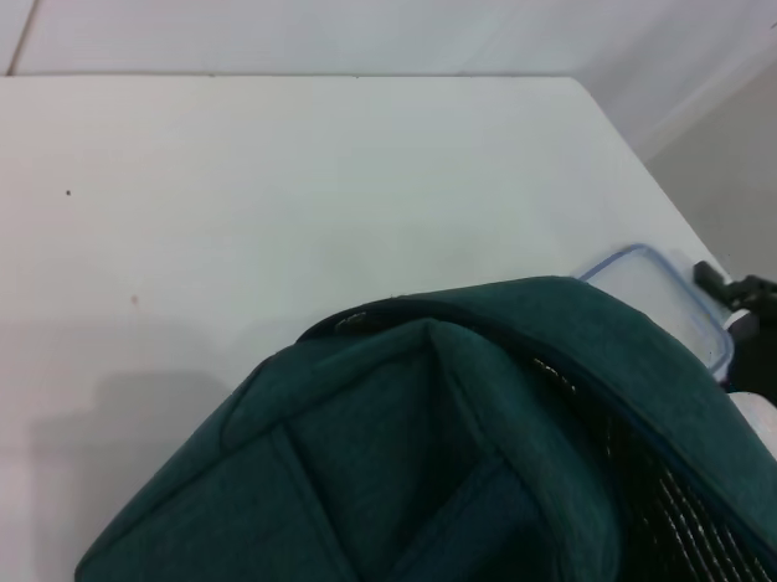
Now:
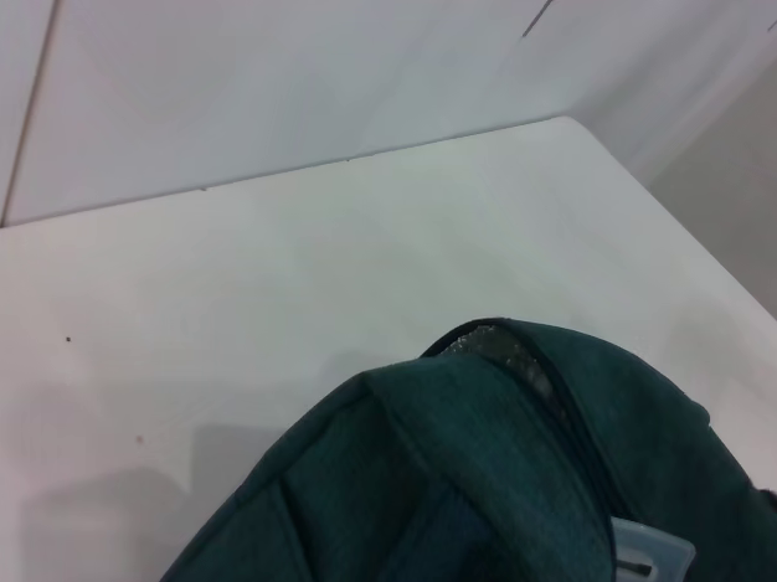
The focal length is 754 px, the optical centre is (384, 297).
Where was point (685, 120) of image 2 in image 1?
[680, 109]
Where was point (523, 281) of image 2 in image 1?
[512, 222]
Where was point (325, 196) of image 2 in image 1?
[329, 107]
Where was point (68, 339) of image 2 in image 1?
[67, 192]
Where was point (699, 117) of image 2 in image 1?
[693, 108]
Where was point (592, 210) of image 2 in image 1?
[585, 169]
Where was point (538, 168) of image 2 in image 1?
[537, 120]
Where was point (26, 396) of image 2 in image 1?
[19, 238]
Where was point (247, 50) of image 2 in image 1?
out of view
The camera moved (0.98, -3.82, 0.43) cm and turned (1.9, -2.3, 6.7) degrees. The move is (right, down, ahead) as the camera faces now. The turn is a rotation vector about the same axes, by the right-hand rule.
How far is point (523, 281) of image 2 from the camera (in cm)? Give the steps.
Match in image 1: (512, 222)
Lens distortion: small
Without the rotation = (512, 222) rotated by (-1.9, 2.3, -6.7) degrees = (535, 230)
Disparity in y = 230 - 281 = -51 px
Pixels from centre = 230 - 297 = -67 px
Depth = (focal length * move down - pixels from centre * move ahead) / disparity = (754 * (-3.82) - (-67) * 0.43) / (-51) = (-2880.28 - (-28.81)) / (-51) = -2851.47 / (-51) = 55.9 cm
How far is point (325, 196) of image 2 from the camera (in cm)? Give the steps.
Match in image 1: (329, 107)
Lens distortion: small
Without the rotation = (329, 107) rotated by (-1.9, 2.3, -6.7) degrees = (339, 140)
Disparity in y = 140 - 196 = -56 px
Pixels from centre = 140 - 297 = -157 px
Depth = (focal length * move down - pixels from centre * move ahead) / disparity = (754 * (-3.82) - (-157) * 0.43) / (-56) = (-2880.28 - (-67.51)) / (-56) = -2812.77 / (-56) = 50.2 cm
